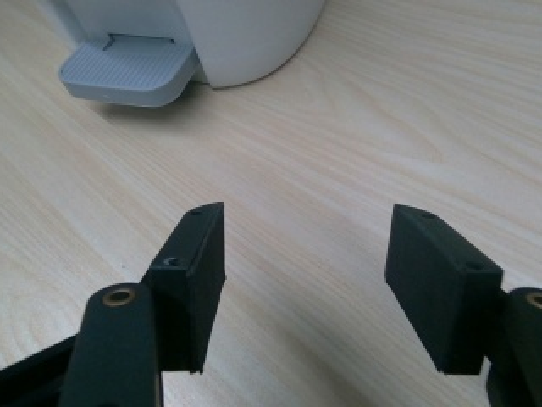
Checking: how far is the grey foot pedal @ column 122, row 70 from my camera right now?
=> 18.4 cm
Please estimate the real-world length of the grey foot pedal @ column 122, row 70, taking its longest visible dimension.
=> 6.8 cm
